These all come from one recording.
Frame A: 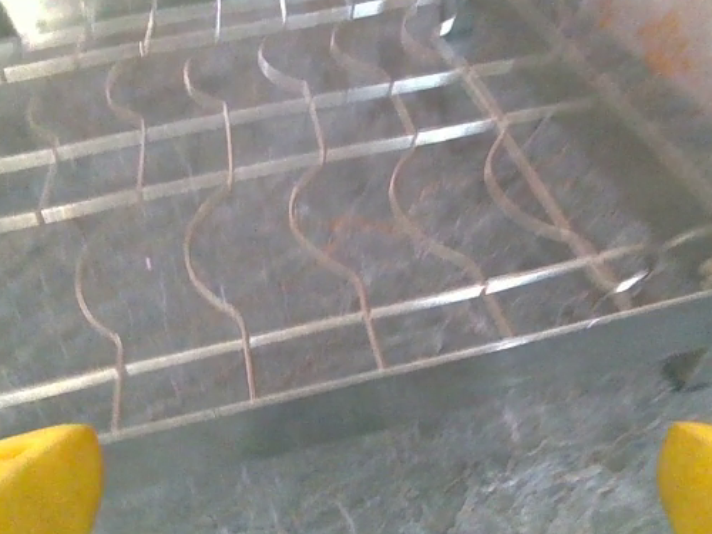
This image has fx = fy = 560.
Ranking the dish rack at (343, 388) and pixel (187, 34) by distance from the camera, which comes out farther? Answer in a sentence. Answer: It's pixel (187, 34).
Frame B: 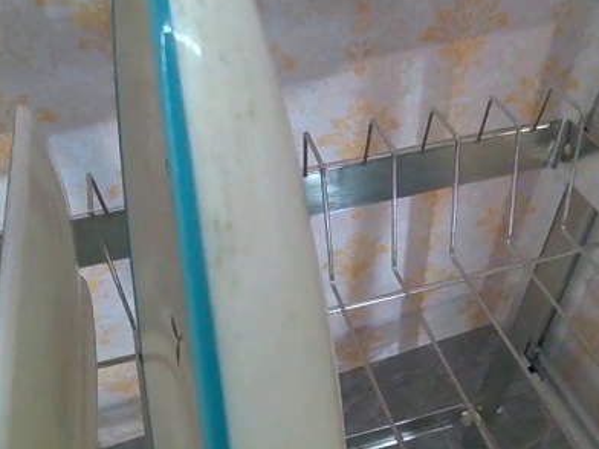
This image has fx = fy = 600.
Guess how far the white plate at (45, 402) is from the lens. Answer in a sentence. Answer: That's 9.4 cm.
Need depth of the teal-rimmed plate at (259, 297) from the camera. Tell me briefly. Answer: About 5.1 cm.
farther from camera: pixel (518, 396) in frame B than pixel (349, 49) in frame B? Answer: yes
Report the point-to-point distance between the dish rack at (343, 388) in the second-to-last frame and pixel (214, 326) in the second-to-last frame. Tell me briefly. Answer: Estimated: 11.6 cm.
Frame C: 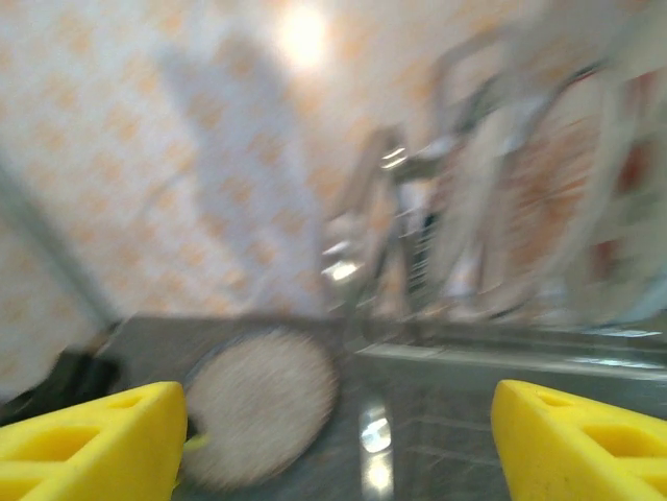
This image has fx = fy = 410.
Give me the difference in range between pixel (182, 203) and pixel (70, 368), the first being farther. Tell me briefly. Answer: By about 21.8 cm.
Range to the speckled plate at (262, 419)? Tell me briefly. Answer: Close to 59.8 cm.
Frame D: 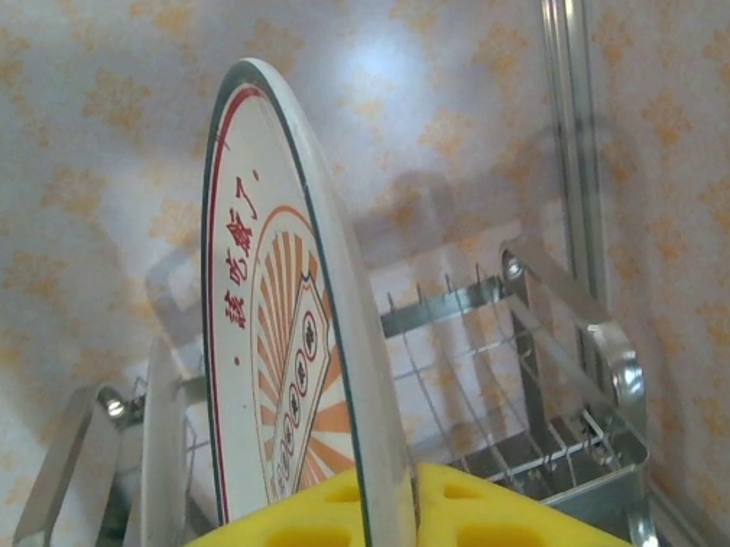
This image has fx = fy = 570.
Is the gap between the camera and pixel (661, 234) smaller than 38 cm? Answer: no
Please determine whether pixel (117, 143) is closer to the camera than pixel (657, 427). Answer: yes
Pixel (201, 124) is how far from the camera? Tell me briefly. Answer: About 53.0 cm from the camera.
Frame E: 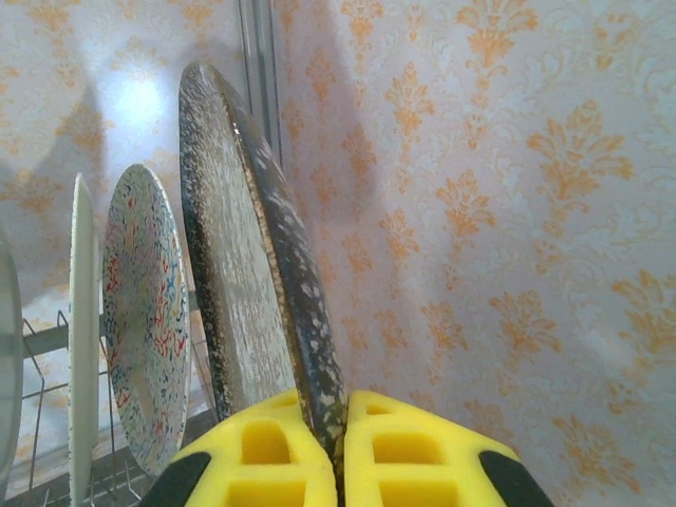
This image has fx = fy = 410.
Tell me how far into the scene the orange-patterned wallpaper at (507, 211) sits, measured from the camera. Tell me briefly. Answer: Depth: 27.5 cm.
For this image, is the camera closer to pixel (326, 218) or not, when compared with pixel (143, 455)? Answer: no
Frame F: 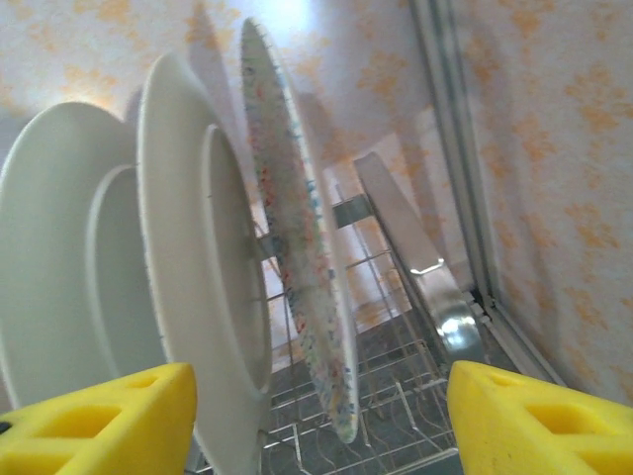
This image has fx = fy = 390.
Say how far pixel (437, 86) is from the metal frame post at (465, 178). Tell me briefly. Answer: 13.4 cm
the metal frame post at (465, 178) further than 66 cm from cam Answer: no
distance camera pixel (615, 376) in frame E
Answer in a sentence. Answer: Its depth is about 24.2 cm.
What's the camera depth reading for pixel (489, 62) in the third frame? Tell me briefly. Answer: 44.0 cm or so.
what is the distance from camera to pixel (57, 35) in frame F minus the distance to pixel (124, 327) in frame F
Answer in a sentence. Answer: Pixel (57, 35) in frame F is 15.3 cm farther back.
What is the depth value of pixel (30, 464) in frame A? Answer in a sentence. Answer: That's 8.0 cm.
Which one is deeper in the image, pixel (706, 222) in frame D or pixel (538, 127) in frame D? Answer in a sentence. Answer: Pixel (538, 127) in frame D sits farther back.
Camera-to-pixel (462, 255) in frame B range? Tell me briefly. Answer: Around 54.4 cm.
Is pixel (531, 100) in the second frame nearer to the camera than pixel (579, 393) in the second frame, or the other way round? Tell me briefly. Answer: Should be pixel (531, 100) in the second frame.
